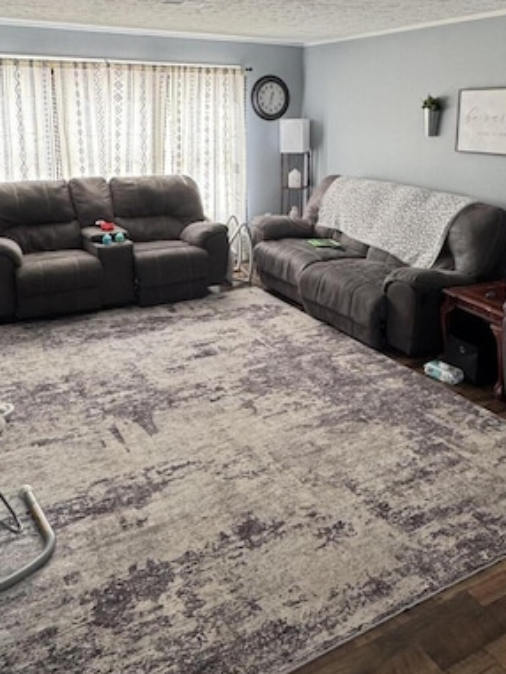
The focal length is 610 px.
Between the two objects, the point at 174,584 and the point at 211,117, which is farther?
the point at 211,117

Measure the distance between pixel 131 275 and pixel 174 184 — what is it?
1093mm

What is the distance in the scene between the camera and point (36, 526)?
8.43 feet

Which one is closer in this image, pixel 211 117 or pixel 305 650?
pixel 305 650

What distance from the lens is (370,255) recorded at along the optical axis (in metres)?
5.03

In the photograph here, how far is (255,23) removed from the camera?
15.2 feet

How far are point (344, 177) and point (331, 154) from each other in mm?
537

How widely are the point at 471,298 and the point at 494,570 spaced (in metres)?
1.81

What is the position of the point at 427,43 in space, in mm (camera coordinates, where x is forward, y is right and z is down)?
(4533, 1401, -2373)

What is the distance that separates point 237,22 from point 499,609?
14.0 feet

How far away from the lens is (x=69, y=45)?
5.05 meters

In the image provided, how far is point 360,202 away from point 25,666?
4121mm

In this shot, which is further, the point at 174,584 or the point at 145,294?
the point at 145,294

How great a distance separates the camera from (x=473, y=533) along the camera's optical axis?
99.0 inches

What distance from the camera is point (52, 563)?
2.39m

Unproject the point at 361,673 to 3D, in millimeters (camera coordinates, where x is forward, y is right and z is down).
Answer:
(1972, 319, 937)

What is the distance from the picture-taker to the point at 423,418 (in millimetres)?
3348

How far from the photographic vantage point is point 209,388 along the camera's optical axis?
12.1 feet

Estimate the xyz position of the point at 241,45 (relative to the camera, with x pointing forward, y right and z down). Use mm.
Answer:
(5714, -113, -2955)

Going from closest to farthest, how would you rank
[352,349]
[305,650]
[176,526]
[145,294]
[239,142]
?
[305,650] → [176,526] → [352,349] → [145,294] → [239,142]

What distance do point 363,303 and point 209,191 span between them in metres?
2.57

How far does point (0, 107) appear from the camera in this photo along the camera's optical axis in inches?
197

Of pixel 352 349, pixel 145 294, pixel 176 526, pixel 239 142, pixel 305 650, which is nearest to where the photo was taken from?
pixel 305 650
